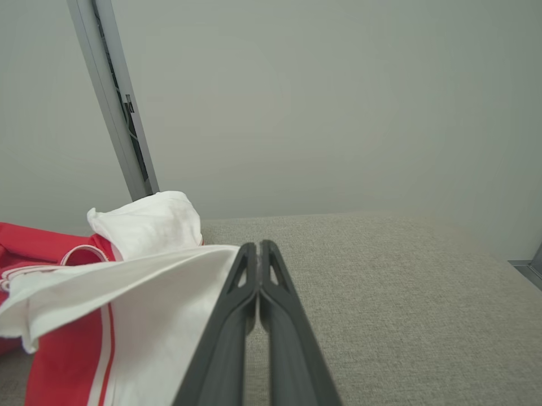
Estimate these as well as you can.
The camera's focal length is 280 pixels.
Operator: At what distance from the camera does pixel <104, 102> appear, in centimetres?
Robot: 54.1 centimetres
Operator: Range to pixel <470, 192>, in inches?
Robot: 25.0 inches
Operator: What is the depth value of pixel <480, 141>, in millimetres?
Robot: 582 millimetres
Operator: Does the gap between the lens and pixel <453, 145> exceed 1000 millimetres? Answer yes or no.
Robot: no
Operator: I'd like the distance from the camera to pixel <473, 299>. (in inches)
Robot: 9.4 inches
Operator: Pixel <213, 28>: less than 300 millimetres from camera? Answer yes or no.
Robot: no
